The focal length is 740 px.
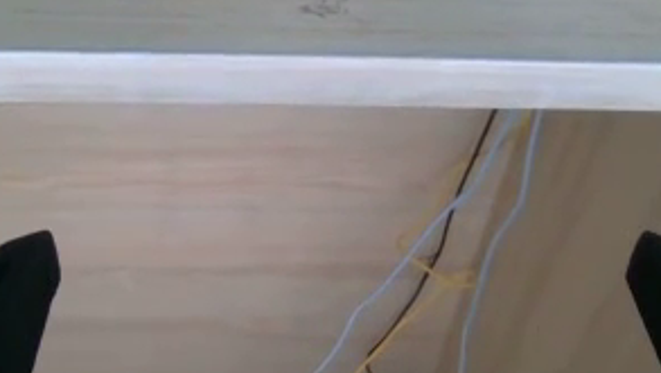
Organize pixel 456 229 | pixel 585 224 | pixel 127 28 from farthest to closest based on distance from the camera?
1. pixel 456 229
2. pixel 585 224
3. pixel 127 28

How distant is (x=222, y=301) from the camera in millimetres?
1064

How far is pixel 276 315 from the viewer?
1100 mm

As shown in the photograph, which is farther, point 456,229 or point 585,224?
point 456,229

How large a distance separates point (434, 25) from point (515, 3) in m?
0.037

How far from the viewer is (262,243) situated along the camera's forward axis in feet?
3.279

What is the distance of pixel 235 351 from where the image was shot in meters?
1.142

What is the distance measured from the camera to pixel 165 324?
108.4 centimetres

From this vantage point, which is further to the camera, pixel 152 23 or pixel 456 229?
pixel 456 229

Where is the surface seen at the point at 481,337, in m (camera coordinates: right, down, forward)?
(0.204, 0.208, 1.005)

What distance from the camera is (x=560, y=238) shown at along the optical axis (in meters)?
0.800

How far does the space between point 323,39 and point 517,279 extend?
696mm

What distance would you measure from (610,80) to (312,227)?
73.5 centimetres

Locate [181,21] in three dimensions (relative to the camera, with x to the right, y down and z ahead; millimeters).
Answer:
(-52, -56, 263)

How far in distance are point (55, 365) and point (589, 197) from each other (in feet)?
2.704

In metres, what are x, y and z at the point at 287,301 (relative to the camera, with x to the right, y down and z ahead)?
(-0.065, 0.172, 1.079)

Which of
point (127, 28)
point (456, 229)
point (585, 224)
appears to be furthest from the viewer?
point (456, 229)

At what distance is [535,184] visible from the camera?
86.2 centimetres

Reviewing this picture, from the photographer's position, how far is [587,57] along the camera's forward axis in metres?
0.270

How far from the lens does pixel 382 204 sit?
97.8cm

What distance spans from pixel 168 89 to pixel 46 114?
0.644 meters

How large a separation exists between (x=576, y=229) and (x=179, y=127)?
0.451 meters
